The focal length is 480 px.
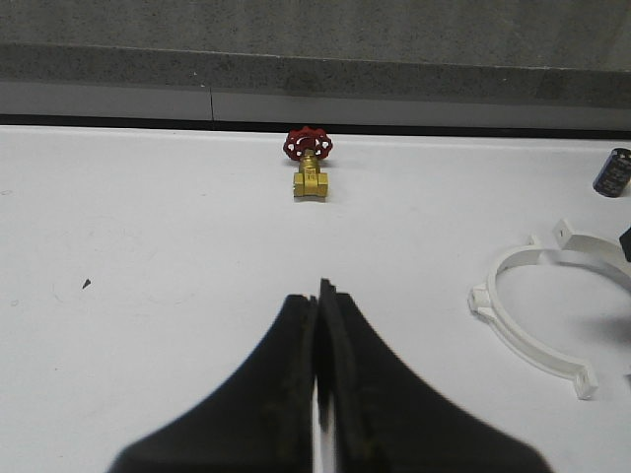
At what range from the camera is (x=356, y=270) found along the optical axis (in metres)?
0.428

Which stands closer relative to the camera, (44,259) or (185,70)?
(44,259)

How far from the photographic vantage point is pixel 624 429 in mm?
336

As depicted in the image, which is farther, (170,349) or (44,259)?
(44,259)

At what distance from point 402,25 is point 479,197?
0.794ft

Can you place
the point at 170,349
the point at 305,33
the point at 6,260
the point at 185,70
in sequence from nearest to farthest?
the point at 170,349 < the point at 6,260 < the point at 185,70 < the point at 305,33

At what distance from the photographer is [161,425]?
1.048 feet

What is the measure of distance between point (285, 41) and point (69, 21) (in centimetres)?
23.7

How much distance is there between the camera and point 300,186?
1.580 feet

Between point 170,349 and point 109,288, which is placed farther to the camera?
point 109,288

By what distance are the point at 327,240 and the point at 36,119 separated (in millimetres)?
369

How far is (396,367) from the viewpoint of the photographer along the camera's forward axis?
87mm

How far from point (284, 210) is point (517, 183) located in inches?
10.44

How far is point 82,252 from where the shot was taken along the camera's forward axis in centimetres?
41.7

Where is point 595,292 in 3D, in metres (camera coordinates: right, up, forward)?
(0.247, -0.069, 0.431)

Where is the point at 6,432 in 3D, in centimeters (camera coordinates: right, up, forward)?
(-19.4, -13.6, 30.4)

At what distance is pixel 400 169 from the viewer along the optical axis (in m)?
0.544

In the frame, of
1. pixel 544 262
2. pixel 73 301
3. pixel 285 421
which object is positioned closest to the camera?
pixel 285 421

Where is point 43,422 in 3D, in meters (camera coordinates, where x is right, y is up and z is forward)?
(-0.173, -0.132, 0.310)

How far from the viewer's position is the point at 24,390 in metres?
0.324

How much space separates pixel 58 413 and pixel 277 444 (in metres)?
0.317

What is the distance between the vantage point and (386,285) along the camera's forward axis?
1.371 feet

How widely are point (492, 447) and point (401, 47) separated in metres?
0.552
